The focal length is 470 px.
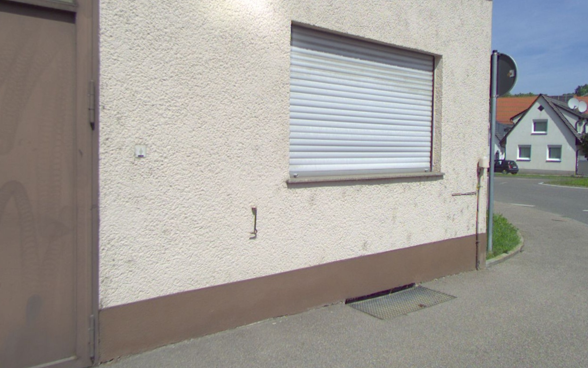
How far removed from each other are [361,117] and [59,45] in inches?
110

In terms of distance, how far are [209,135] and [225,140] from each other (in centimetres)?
14

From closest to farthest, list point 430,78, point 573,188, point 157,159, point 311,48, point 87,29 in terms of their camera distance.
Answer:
1. point 87,29
2. point 157,159
3. point 311,48
4. point 430,78
5. point 573,188

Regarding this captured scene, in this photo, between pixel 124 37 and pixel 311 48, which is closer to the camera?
pixel 124 37

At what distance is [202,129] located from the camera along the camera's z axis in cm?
332

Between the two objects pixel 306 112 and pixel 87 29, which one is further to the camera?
pixel 306 112

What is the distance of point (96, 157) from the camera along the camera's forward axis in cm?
280

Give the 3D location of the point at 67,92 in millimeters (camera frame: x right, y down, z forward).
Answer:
(-1351, -522, 2694)

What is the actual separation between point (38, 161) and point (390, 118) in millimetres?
3333

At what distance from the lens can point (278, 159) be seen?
3785 millimetres

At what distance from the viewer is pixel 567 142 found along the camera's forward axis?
4500 centimetres

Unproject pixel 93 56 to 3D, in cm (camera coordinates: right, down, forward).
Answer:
(-121, -74, 273)

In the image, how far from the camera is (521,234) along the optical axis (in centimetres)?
827

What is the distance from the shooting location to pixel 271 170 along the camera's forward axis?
3757 mm

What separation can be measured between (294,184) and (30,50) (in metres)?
2.17

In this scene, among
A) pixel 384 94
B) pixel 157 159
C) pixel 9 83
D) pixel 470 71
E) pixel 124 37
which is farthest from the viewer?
pixel 470 71

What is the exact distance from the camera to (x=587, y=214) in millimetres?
13450

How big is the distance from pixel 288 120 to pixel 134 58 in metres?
1.37

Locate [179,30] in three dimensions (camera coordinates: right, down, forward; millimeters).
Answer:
(-793, -1020, 3154)

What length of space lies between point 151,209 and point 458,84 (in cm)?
383

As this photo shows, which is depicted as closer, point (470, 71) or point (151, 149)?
point (151, 149)

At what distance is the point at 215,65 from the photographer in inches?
132

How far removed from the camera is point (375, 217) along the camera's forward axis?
4.59 m
